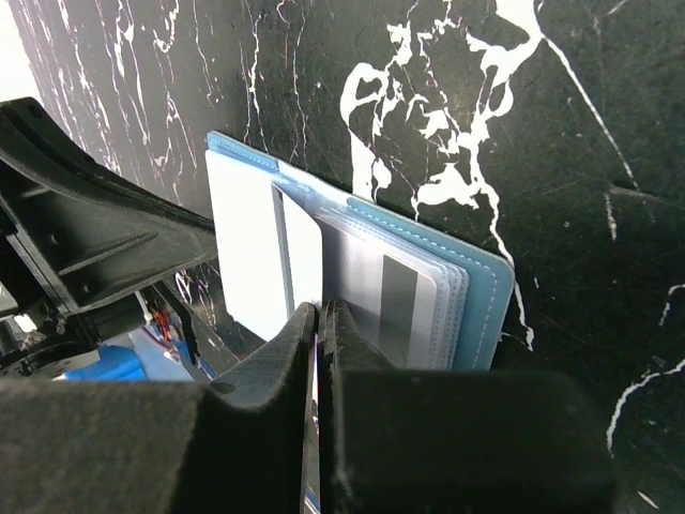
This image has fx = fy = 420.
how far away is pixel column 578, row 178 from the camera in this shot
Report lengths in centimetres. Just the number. 8.5
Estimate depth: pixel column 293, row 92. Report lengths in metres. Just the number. 0.144
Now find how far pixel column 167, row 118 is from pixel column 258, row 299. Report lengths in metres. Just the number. 0.118
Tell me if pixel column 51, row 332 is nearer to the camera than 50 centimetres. yes
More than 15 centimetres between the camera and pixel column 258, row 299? yes
